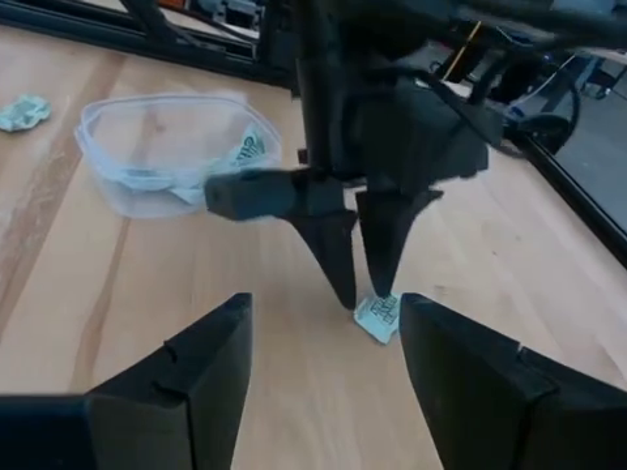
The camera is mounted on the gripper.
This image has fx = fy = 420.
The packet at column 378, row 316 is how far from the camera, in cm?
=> 29.6 centimeters
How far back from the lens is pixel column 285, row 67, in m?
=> 0.515 meters
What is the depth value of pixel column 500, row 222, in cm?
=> 44.8 centimeters
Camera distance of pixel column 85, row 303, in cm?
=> 23.3 centimeters
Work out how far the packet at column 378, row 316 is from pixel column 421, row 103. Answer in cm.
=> 15.1 centimeters
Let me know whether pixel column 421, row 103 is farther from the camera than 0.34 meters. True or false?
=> False
